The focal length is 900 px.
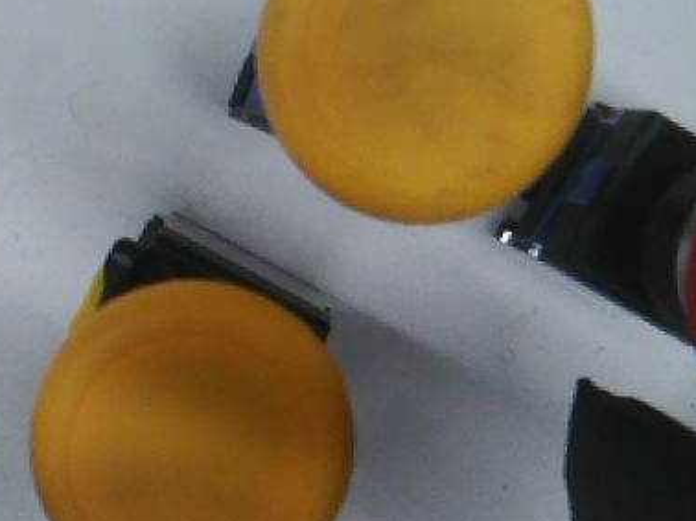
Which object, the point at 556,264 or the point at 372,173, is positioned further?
the point at 556,264

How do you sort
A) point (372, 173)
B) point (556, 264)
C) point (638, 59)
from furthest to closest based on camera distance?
point (638, 59) > point (556, 264) > point (372, 173)

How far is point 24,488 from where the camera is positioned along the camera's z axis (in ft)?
0.59

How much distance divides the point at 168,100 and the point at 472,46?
0.09m

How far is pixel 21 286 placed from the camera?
174 mm

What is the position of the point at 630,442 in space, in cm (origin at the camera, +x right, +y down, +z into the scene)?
(3.1, 2.0, 10.3)

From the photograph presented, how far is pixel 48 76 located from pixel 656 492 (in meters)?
0.13

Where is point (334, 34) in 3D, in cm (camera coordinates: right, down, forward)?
(-0.2, -2.5, 10.0)

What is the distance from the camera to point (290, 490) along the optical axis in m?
0.11

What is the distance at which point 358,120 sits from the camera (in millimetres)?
102

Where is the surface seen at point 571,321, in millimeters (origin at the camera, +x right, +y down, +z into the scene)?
(45, 12, 189)

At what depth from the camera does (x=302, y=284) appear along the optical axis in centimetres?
17.8

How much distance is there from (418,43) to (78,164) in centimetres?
9.3

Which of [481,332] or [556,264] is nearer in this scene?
[556,264]

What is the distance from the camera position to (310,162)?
0.10 metres

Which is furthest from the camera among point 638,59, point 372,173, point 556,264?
point 638,59

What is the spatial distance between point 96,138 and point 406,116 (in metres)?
0.09

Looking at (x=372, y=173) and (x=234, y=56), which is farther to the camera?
(x=234, y=56)

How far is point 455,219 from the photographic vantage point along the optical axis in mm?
108

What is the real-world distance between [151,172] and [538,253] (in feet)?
0.24

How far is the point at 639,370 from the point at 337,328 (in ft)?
0.21

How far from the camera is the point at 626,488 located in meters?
0.10

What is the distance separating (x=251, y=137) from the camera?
17.5cm
